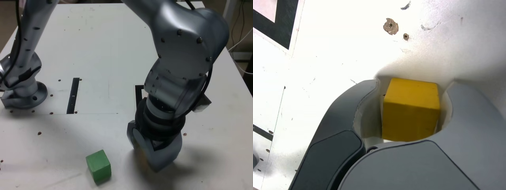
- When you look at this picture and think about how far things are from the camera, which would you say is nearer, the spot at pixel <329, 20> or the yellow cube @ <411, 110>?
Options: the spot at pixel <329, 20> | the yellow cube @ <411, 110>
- the yellow cube @ <411, 110>
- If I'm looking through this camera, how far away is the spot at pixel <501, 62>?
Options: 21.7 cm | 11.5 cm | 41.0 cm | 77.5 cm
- 11.5 cm
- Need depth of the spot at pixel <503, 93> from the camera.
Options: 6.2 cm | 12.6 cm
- 12.6 cm
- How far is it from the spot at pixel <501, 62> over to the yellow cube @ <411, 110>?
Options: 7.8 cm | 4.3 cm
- 7.8 cm
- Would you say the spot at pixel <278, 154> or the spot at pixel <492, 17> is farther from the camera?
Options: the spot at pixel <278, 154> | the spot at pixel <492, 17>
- the spot at pixel <278, 154>
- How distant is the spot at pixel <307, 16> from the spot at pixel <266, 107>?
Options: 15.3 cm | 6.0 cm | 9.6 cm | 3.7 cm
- 15.3 cm
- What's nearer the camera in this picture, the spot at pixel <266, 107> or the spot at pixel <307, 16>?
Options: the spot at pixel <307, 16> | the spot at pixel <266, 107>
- the spot at pixel <307, 16>
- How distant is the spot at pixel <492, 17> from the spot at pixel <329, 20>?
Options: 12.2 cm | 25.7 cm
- 12.2 cm
